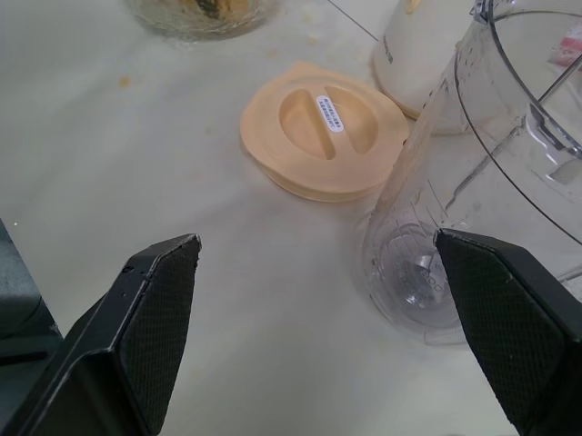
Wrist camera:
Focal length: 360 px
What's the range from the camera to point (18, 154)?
Its depth is about 0.263 m.
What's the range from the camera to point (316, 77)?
Its depth is about 0.312 m.
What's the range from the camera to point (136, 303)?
Its depth is about 0.064 m.
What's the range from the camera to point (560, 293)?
Its depth is about 0.063 m.
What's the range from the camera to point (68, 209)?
Its depth is about 0.249 m.
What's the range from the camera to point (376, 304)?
Its depth is about 0.241 m.
